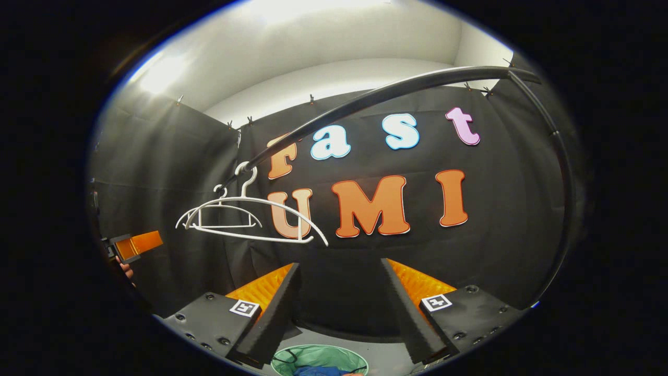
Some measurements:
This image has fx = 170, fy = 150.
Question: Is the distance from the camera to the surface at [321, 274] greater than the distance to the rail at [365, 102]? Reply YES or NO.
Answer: YES

